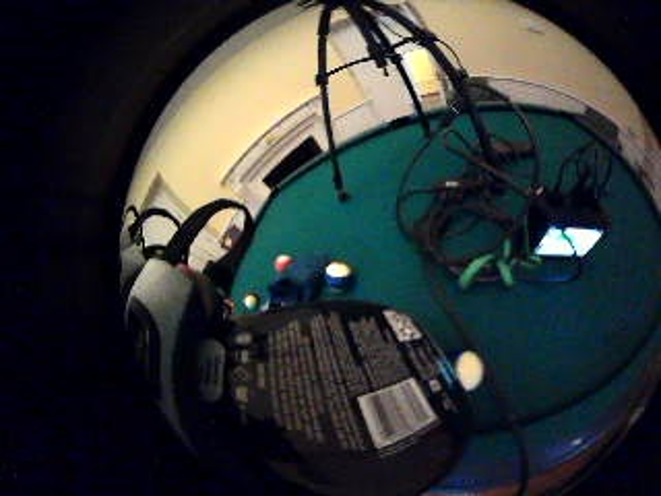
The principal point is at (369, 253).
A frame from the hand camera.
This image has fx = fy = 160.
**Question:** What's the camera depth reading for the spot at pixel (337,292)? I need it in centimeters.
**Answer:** 33.2 centimeters

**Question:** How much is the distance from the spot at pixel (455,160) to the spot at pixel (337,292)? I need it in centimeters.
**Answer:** 48.9 centimeters

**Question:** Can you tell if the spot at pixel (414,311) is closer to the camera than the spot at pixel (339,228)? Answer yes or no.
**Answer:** Yes

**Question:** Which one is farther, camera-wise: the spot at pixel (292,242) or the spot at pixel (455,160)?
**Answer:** The spot at pixel (292,242)

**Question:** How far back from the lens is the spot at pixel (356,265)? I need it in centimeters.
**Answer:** 34.6 centimeters

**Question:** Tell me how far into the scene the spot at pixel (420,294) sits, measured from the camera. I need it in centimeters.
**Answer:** 24.6 centimeters

